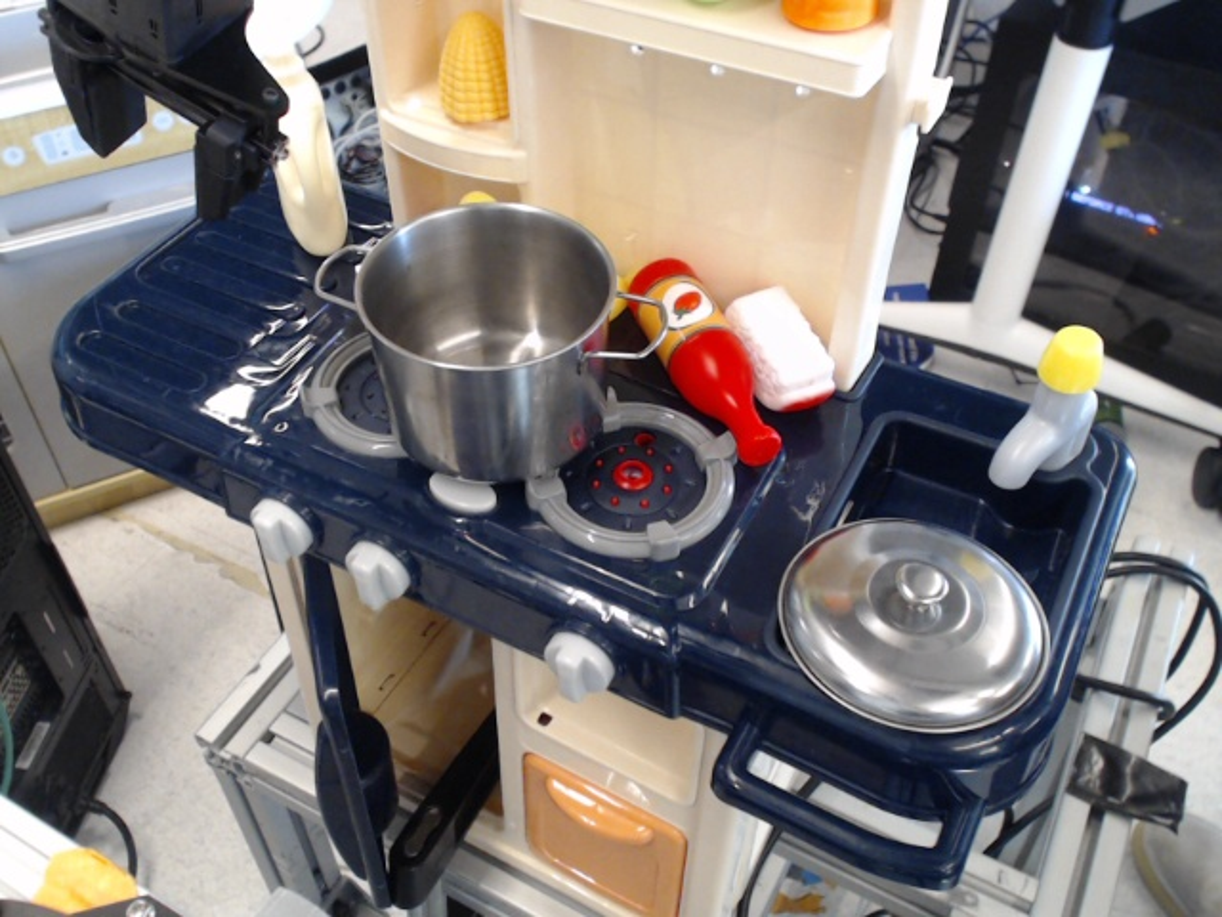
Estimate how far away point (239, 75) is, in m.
0.394
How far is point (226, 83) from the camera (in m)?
0.391
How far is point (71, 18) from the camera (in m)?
0.403
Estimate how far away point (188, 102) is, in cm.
40.6
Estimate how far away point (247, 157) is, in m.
0.412
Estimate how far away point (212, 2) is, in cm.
38.7
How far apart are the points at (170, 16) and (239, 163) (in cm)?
5.5
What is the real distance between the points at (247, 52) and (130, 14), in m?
0.039
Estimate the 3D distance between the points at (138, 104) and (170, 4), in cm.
9.4
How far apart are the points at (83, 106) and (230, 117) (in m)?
0.068
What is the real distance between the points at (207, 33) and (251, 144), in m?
0.038
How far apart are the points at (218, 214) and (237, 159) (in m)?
0.032
